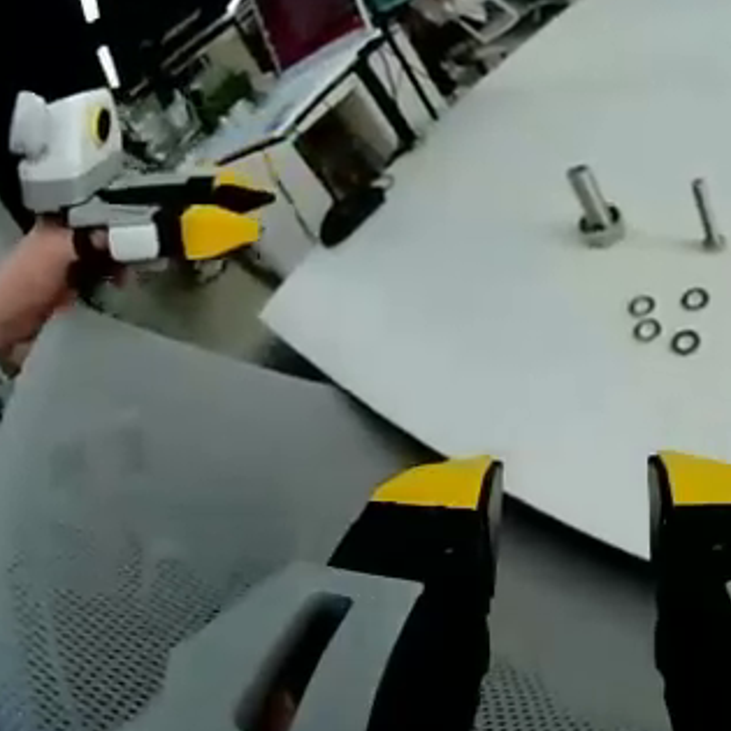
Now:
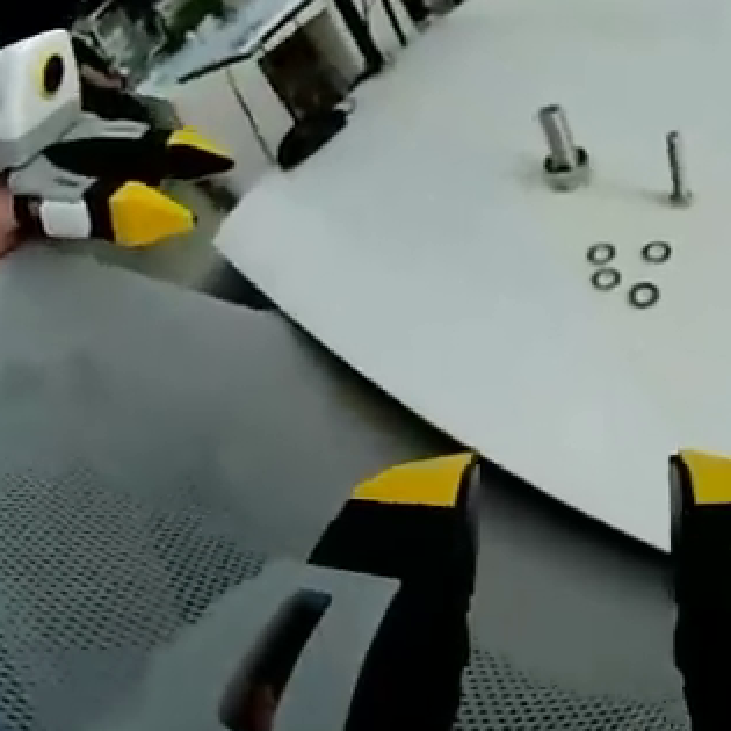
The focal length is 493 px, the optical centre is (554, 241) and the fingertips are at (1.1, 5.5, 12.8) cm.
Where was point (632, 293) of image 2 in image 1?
[673, 341]
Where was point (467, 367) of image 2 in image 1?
[517, 426]
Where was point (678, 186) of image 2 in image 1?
[710, 232]
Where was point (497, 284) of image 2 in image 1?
[541, 344]
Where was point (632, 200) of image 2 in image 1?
[667, 250]
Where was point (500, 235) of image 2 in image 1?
[541, 296]
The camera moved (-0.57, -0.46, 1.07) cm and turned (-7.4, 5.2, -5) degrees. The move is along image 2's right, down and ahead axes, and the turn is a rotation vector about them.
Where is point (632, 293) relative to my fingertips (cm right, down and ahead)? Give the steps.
Match in image 1: (673, 341)
Lens distortion: too large to triangulate
Estimated depth ≈ 30.6 cm
Right of the camera = (x − centre x) × depth ÷ focal length = (632 − 554) × 30.6 ÷ 493 = 4.8 cm
Down from the camera = (y − centre y) × depth ÷ focal length = (293 − 241) × 30.6 ÷ 493 = 3.2 cm
From the fingertips = (right, down, depth) − fingertips = (4.8, 3.2, 30.6) − (1.1, 5.5, 12.8) = (3.7, -2.3, 17.8) cm
Between the fingers? no
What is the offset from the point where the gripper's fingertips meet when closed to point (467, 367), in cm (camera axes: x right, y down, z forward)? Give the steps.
Match in image 1: (517, 426)
Lens distortion: too large to triangulate
Estimated depth ≈ 30.3 cm
Right of the camera ≈ -5.5 cm
Down from the camera ≈ 8.0 cm
From the fingertips = (right, down, depth) − fingertips = (-5.5, 8.0, 30.3) − (1.1, 5.5, 12.8) = (-6.6, 2.5, 17.5) cm
Between the fingers? no
